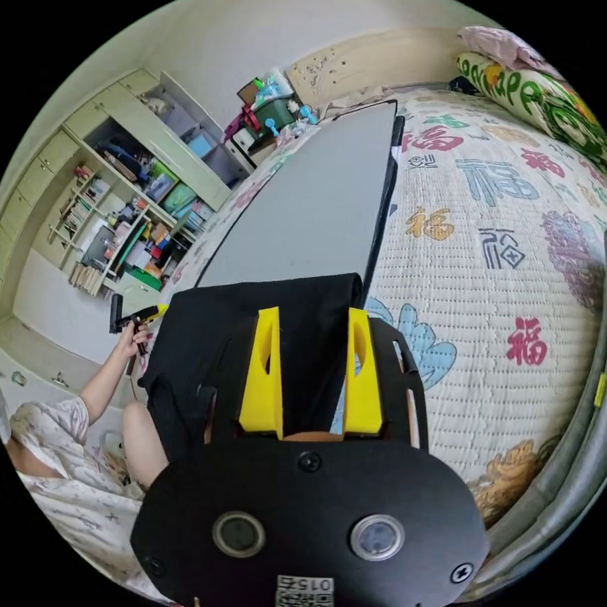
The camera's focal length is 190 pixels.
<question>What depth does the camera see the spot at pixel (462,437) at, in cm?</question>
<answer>14.0 centimeters.</answer>
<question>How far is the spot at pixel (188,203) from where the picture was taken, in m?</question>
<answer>2.865 meters.</answer>
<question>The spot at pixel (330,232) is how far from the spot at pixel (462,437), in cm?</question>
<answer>42.2 centimeters.</answer>
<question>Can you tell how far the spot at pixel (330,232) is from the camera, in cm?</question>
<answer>39.9 centimeters.</answer>
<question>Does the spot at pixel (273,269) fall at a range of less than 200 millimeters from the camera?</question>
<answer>No.</answer>
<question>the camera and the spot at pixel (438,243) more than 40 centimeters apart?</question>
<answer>No.</answer>
